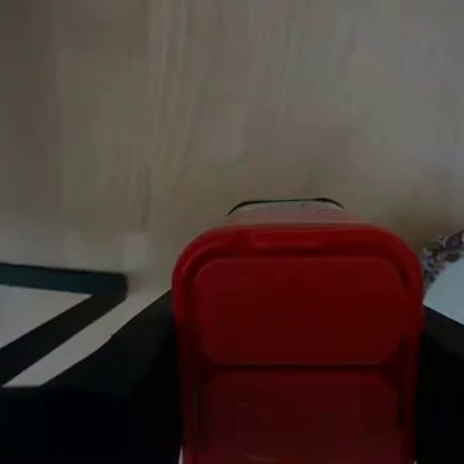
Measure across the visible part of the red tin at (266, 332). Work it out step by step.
Actual size ≈ 4.3 cm
Opposite edges: (177, 332), (419, 332)
Size in pixels = 419 - 177 = 242 px
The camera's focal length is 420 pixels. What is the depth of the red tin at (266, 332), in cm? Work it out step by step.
Depth = focal length × actual size / size in pixels = 420 × 4.3 / 242 = 7.5 cm
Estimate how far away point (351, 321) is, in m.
0.072
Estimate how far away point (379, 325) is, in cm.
7.2
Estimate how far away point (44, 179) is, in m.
0.194
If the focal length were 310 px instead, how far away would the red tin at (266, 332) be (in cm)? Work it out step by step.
Depth = focal length × actual size / size in pixels = 310 × 4.3 / 242 = 5.5 cm
